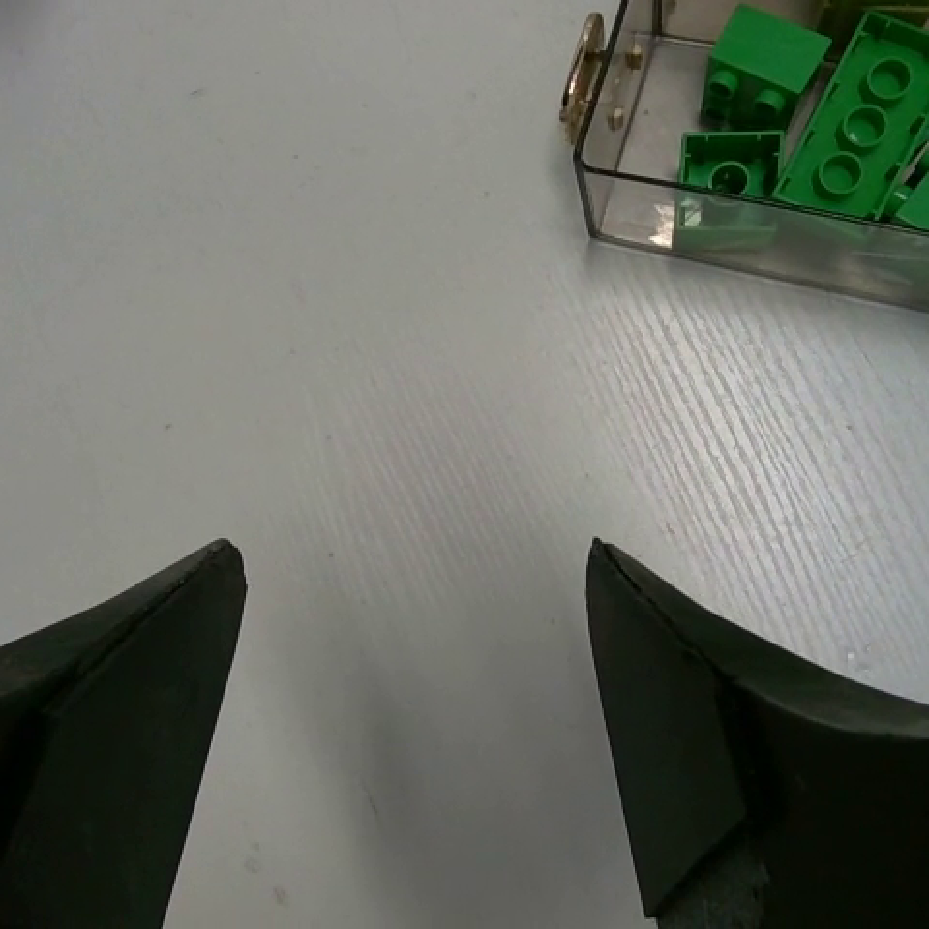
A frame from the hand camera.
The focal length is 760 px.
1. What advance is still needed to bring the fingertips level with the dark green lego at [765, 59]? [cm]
16.9
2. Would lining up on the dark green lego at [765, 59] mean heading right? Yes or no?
Yes.
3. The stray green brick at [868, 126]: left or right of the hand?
right
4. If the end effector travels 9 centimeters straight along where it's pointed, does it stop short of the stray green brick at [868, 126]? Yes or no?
Yes.
